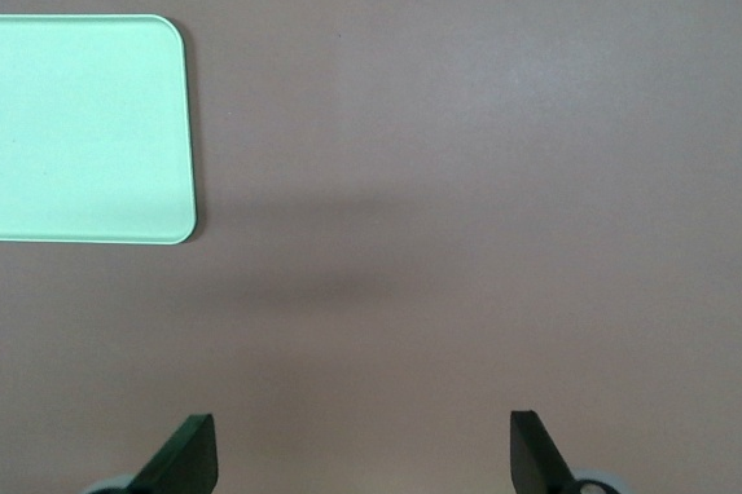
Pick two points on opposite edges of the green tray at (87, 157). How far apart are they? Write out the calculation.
Real span ≈ 26.8 cm
Edge pixels: (87, 16), (87, 241)
Apparent span = 241 − 16 = 225 px
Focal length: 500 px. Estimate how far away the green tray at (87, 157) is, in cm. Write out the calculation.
Distance = focal length × real span / apparent span = 500 × 26.8 / 225 = 59.6 cm
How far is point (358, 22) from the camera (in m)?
0.555
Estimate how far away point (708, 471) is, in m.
0.646
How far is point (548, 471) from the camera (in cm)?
11.4
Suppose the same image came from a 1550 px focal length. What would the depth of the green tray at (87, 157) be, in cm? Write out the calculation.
Distance = focal length × real span / apparent span = 1550 × 26.8 / 225 = 184.6 cm
